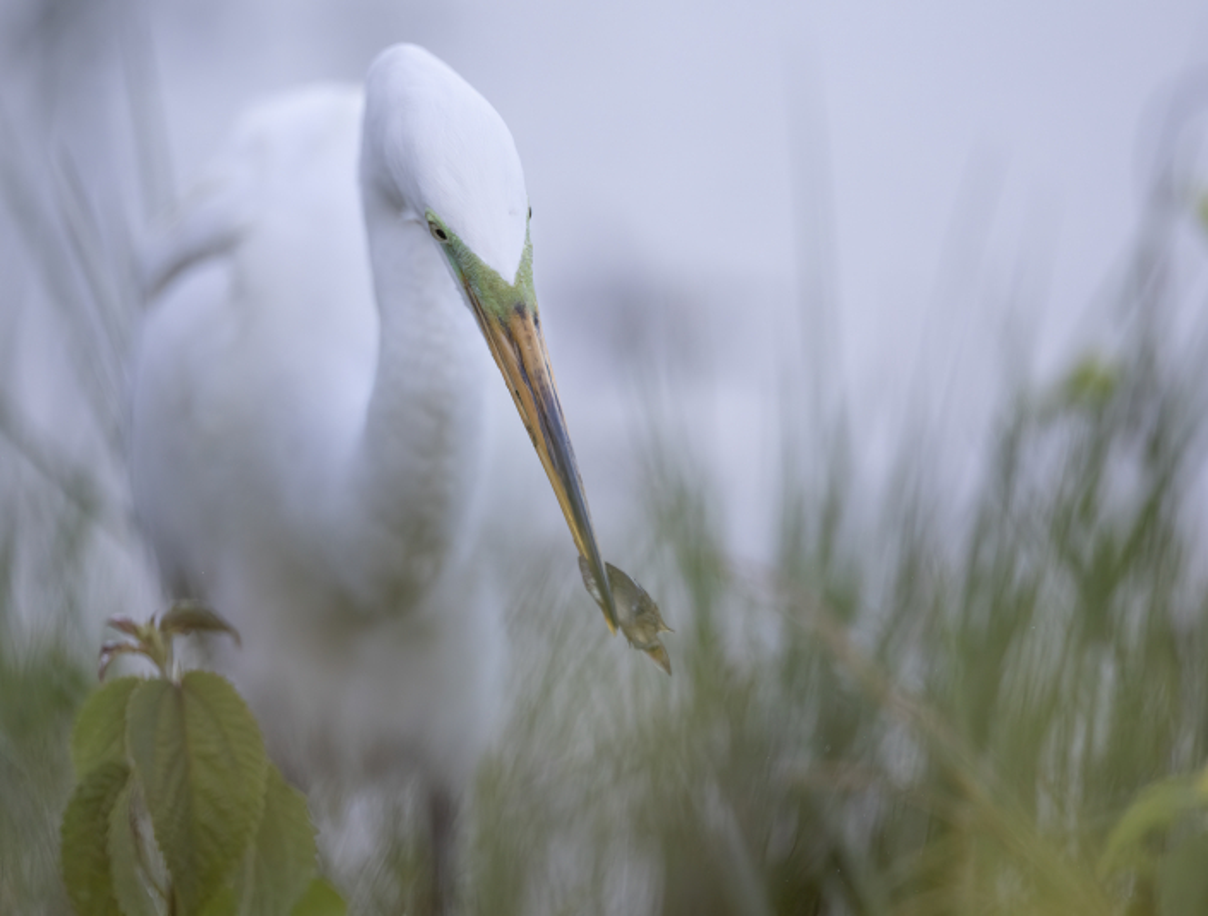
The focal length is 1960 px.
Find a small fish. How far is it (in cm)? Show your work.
Position in the image: (633, 612)
Edge pixels: (581, 557), (670, 672)
Size in pixels = √((670 − 581)² + (672 − 557)²) = 145 px
Real size ≈ 4.2 cm
Distance = focal length × real size ÷ size in pixels = 1960 × 4.2 ÷ 145 = 56.8 cm
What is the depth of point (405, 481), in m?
0.771
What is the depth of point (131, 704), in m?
0.518
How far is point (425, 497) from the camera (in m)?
0.778
